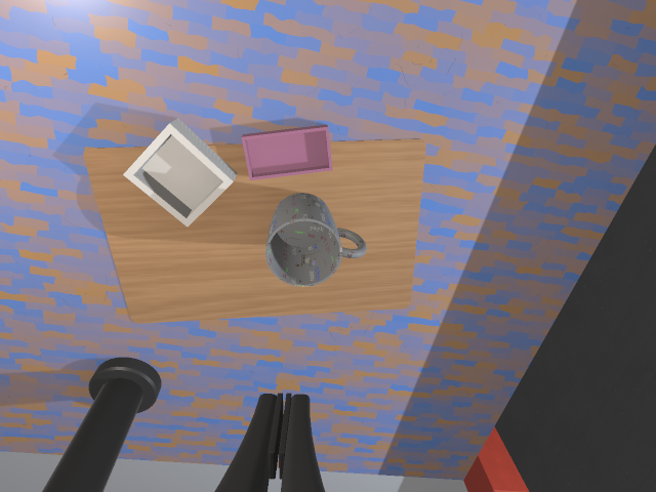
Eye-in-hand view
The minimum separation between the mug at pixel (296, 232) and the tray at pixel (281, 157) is 0.024 m.
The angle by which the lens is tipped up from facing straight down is 27 deg.
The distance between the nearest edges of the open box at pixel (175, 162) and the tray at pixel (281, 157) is 0.014 m.
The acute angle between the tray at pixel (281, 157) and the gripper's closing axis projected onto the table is 8 deg.
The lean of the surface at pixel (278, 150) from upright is 90 deg.
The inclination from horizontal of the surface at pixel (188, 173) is 0 deg.
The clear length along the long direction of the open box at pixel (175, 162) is 0.066 m.
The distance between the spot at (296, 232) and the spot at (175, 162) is 0.152 m.
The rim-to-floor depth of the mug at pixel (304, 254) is 0.079 m.
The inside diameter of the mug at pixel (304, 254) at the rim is 0.071 m.
